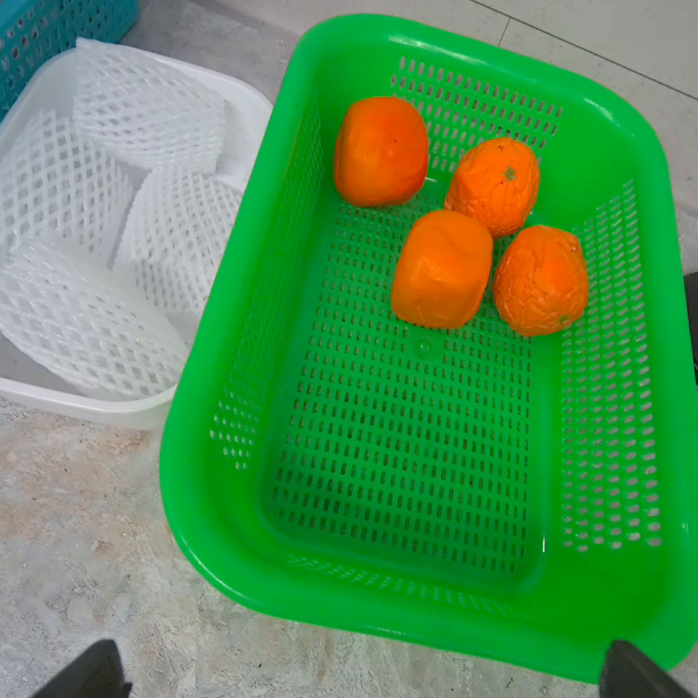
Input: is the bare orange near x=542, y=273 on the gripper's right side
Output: yes
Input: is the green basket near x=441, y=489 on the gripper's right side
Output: yes
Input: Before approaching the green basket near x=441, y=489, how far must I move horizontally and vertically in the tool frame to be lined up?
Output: right: 5.6 cm / down: 11.8 cm
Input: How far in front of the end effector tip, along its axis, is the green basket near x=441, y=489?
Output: 20.2 cm
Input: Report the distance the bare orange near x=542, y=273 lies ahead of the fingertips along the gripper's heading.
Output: 26.5 cm
